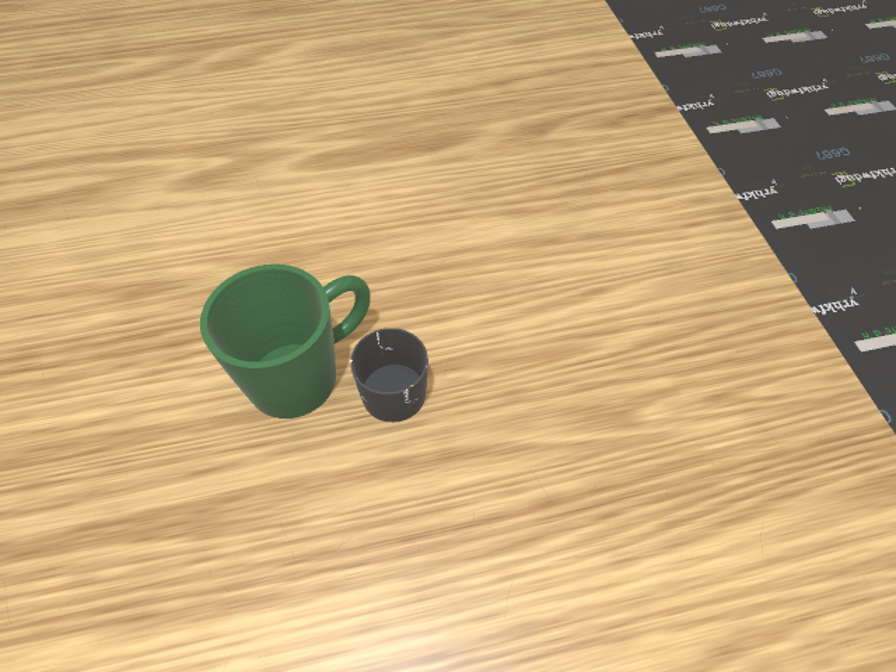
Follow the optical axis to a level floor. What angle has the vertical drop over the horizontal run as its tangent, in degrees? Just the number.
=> 56
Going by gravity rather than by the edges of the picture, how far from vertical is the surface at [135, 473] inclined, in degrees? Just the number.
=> 90
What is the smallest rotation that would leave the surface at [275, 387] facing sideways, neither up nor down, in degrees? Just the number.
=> 5
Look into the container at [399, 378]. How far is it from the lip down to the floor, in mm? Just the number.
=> 39
